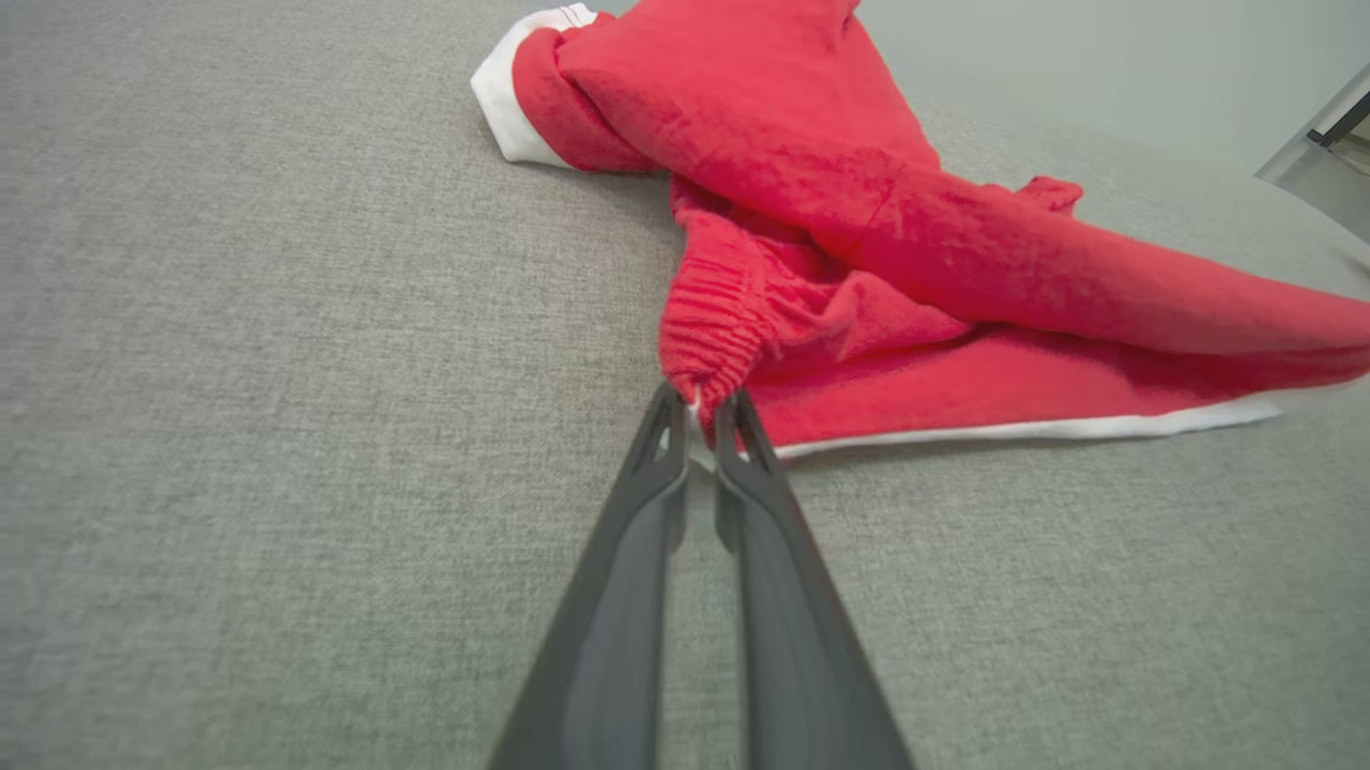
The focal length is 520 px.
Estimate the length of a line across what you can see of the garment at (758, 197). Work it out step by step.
True size ≈ 25.4 cm
Edge pixels: (499, 44), (1158, 434)
Size in the image = √((1158 − 499)² + (434 − 44)²) = 766 px
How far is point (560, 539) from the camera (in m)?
0.109
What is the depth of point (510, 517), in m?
0.109
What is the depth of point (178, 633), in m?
0.085
